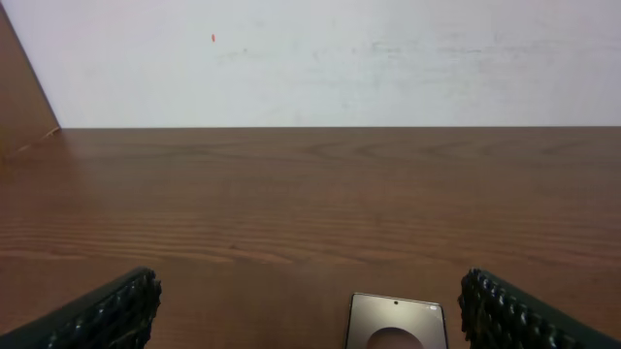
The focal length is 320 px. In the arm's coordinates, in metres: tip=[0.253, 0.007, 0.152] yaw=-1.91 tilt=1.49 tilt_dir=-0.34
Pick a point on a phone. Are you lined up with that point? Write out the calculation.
Phone: pixel (393, 323)
Going straight down, the gripper lands: below the image
Offset right in the image ≈ 0.063 m
Offset up in the image ≈ 0.091 m
Image right, in the arm's axes = (cos(yaw), sin(yaw)) = (cos(-1.91), sin(-1.91)) = (-0.333, -0.943)
Image up, in the arm's axes = (-sin(yaw), cos(yaw)) = (0.943, -0.333)
Move = offset right * image right + offset up * image up = 0.063 * (-0.333, -0.943) + 0.091 * (0.943, -0.333) = (0.065, -0.090) m
Target = tip + move = (0.253, 0.007) + (0.065, -0.090) = (0.318, -0.083) m
Length of the move = sqrt(0.065^2 + (-0.090)^2) = 0.111 m
Lined up (within 0.02 m)? 0.111 >= 0.02, so no
